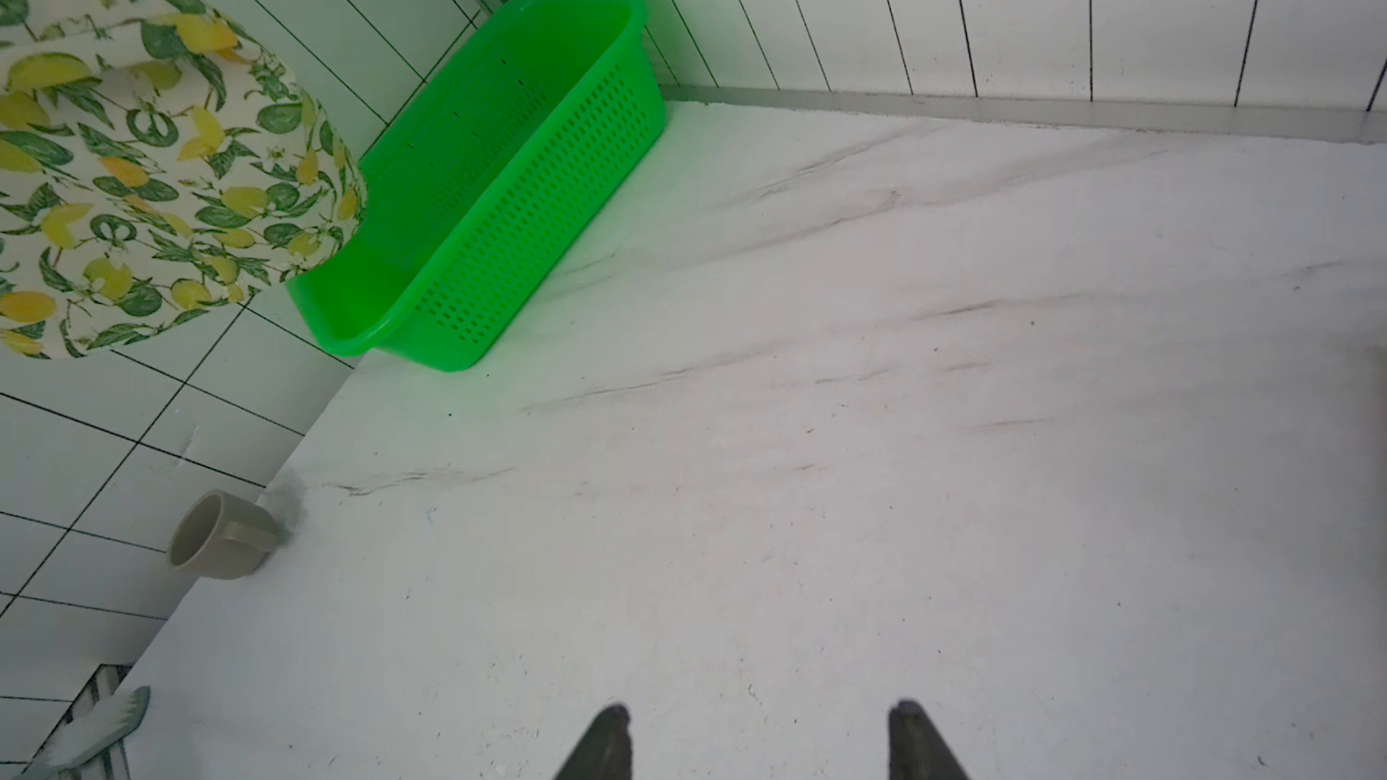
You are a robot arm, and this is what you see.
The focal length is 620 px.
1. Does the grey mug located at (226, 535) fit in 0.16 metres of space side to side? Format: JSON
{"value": true}
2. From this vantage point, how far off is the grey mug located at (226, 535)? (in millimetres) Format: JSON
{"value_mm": 508}
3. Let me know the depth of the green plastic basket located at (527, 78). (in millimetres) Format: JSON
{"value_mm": 662}
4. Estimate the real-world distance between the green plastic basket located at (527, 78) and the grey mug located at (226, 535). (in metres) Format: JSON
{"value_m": 0.489}
